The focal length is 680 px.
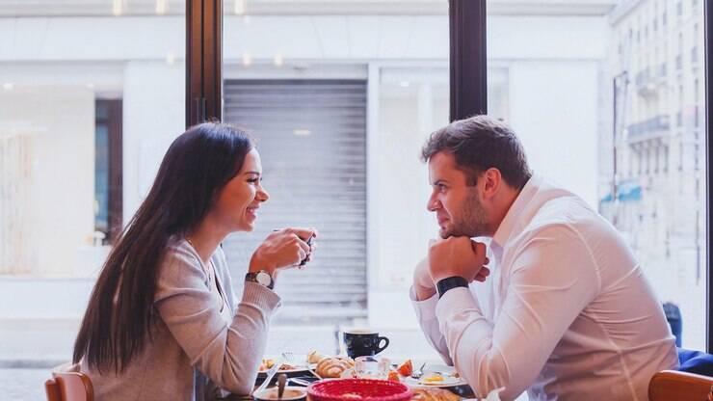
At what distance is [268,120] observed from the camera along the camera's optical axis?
3053 mm

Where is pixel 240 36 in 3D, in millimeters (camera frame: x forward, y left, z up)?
(2898, 492, 696)

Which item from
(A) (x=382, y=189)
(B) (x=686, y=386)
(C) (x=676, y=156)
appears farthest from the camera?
(A) (x=382, y=189)

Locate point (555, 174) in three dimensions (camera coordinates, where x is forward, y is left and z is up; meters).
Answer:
(2.76, -0.80, 0.10)

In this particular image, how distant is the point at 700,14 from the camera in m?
2.54

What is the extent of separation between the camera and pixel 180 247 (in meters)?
1.65

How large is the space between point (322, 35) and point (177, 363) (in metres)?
1.82

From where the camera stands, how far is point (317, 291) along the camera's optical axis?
299 centimetres

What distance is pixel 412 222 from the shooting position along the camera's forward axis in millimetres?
3129

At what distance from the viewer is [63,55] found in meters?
3.31

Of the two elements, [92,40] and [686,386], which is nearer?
[686,386]

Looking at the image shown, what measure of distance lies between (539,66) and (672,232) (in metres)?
0.86

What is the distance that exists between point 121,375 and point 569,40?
2.27 meters

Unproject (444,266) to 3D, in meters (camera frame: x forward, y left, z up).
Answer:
(1.73, -0.22, -0.17)

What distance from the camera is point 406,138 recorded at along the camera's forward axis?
10.4 feet

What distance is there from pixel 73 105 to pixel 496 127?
2.45 meters

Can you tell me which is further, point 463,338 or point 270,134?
point 270,134

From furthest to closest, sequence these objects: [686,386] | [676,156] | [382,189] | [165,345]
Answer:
[382,189]
[676,156]
[165,345]
[686,386]

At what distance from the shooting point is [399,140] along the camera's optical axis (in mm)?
3172

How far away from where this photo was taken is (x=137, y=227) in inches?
66.6

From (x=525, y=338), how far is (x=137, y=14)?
7.44 feet

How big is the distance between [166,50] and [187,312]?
1.63 metres

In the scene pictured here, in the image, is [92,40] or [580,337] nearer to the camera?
[580,337]
